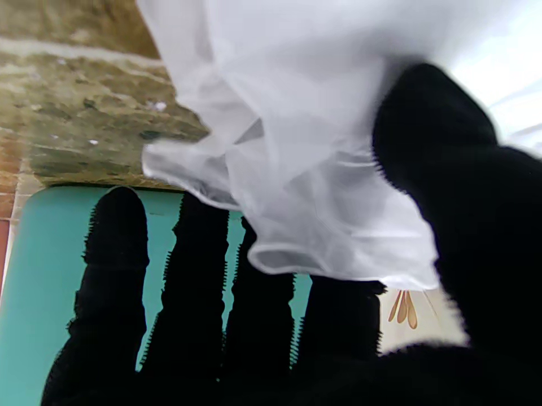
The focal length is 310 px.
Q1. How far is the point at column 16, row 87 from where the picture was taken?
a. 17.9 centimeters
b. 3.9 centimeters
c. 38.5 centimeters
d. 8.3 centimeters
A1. d

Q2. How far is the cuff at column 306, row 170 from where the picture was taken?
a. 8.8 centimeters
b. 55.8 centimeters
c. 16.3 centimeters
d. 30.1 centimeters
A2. a

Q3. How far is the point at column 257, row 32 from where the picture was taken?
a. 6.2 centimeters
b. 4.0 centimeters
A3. a

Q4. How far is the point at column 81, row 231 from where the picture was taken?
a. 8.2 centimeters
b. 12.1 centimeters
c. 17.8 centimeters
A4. c

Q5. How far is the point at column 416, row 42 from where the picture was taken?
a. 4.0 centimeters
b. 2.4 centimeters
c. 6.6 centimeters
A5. c

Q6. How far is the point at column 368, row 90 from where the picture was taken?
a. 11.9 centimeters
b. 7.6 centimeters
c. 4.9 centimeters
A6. b

